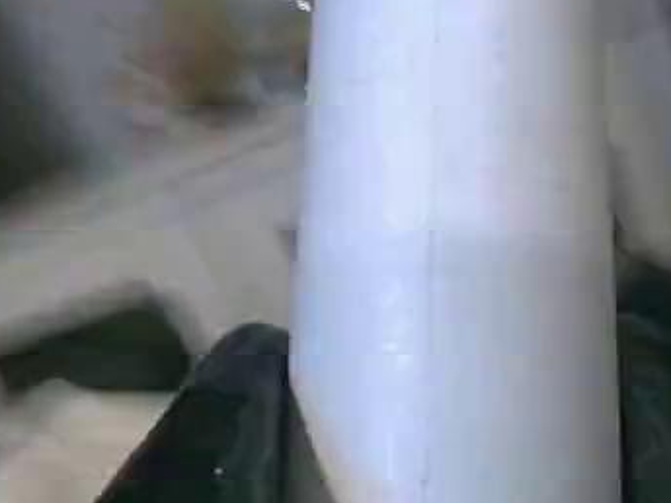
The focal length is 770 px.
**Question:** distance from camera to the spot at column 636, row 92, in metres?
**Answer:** 0.486 metres.

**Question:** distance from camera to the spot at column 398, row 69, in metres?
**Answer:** 0.094 metres.

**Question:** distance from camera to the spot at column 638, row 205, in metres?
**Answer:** 0.507 metres.

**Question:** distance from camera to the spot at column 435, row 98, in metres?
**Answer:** 0.092 metres.

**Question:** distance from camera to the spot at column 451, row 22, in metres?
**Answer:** 0.095 metres.

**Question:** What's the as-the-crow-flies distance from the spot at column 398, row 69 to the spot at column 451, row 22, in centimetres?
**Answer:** 0.9 centimetres.

